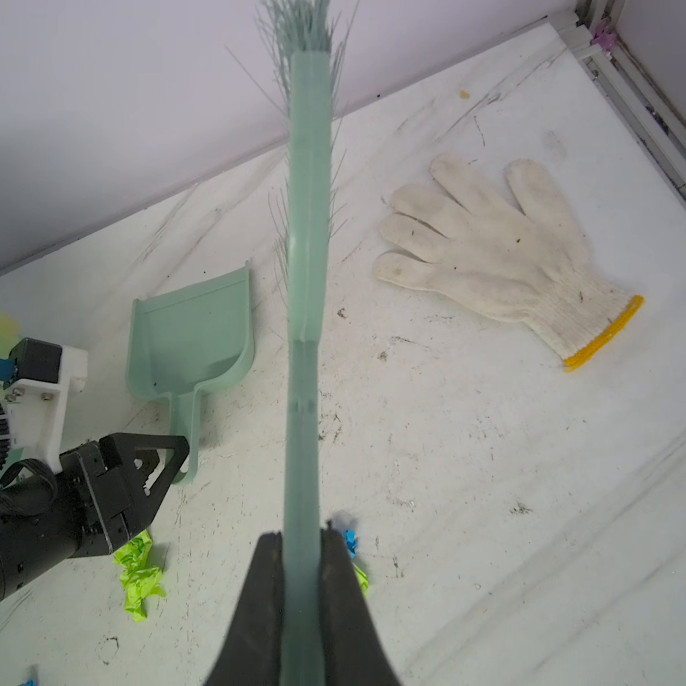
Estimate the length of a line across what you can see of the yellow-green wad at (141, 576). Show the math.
Physical size ≈ 4.0 cm
Opposite edges: (120, 581), (163, 572)
Size in the image = √((163 - 120)² + (581 - 572)²) = 44 px
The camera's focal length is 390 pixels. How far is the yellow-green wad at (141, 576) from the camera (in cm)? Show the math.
Distance = focal length · physical size / size in the image = 390 · 4.0 / 44 = 35.5 cm
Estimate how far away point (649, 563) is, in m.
0.247
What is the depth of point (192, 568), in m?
0.338
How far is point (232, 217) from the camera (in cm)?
45.0
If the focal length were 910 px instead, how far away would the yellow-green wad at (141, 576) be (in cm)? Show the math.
Distance = focal length · physical size / size in the image = 910 · 4.0 / 44 = 82.7 cm
